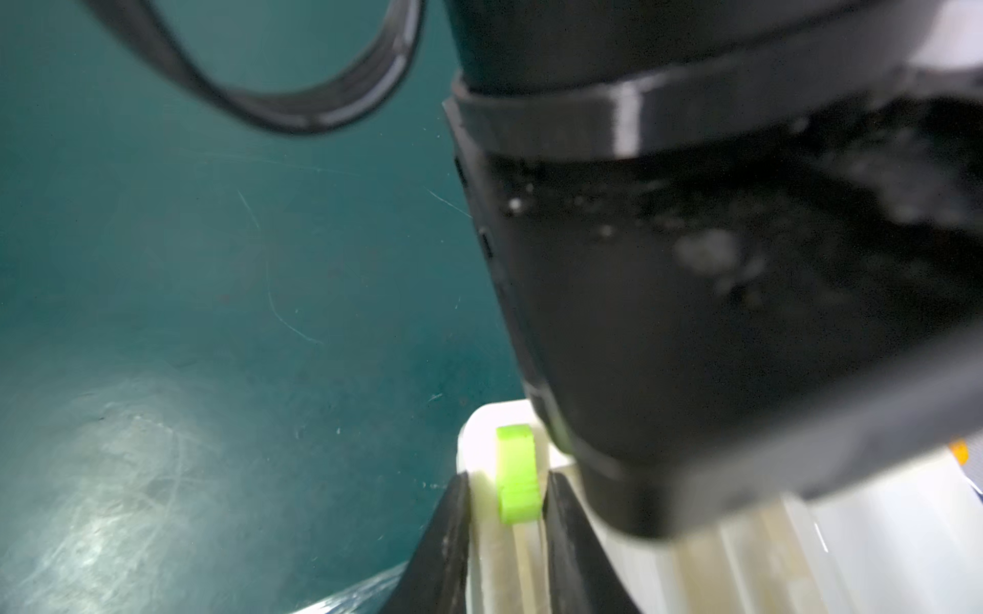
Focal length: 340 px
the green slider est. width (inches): 0.5
